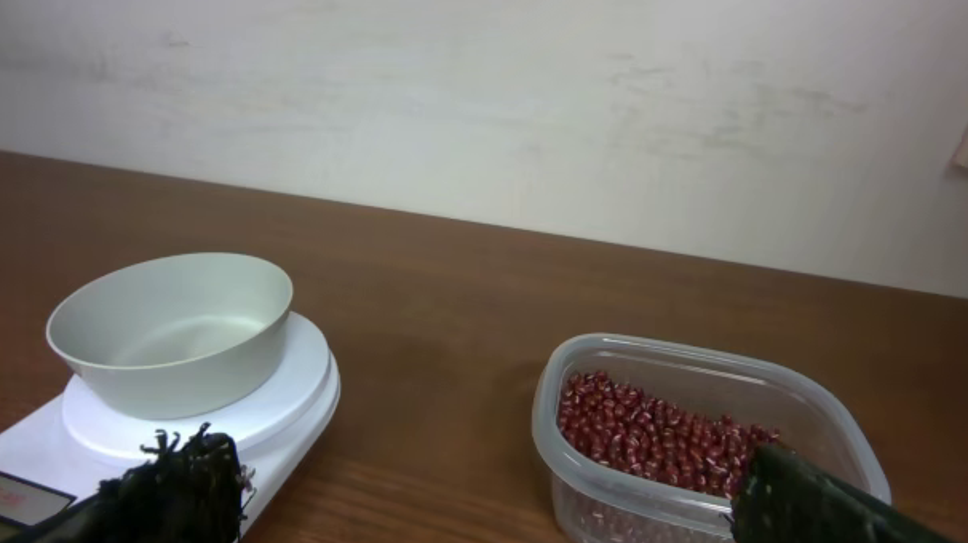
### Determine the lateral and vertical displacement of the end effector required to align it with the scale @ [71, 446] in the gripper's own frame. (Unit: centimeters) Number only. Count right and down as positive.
-22.9, 12.6

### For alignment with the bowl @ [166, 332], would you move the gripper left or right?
left

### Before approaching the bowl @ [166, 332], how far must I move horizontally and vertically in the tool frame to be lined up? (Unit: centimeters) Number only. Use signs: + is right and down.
-21.6, 10.1

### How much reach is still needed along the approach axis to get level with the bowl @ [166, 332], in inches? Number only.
8.5

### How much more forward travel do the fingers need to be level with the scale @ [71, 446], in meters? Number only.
0.139

